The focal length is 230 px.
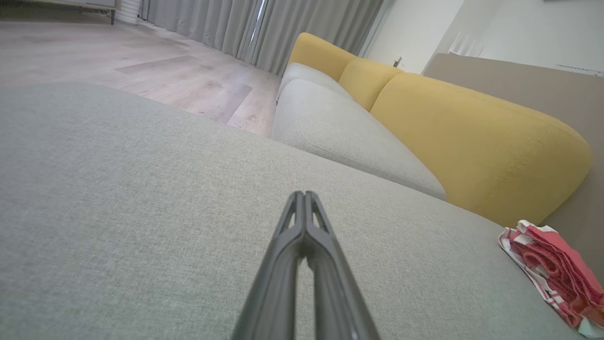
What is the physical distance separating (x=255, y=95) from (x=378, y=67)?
1.04 meters

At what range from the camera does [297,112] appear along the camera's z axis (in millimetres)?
825

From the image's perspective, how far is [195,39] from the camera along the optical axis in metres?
3.14

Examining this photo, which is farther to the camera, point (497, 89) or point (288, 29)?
point (288, 29)

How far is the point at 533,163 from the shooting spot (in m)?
0.63

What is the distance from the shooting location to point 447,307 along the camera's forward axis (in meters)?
0.23

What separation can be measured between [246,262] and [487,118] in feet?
3.09

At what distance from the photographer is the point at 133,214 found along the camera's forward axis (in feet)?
0.58

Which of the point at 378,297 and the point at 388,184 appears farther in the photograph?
the point at 388,184

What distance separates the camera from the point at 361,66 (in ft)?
6.91

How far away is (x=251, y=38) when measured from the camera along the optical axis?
3179 mm

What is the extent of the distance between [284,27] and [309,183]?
139.08 inches

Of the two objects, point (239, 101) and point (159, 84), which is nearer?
point (159, 84)

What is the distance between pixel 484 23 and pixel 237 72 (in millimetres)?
2205

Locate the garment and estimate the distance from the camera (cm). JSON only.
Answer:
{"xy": [552, 271], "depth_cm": 33.8}

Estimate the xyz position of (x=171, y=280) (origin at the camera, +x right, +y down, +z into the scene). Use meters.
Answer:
(-0.086, 0.067, 0.151)

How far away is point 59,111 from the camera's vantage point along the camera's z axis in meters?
0.25

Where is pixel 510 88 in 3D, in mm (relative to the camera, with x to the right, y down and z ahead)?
(989, -436, 1046)
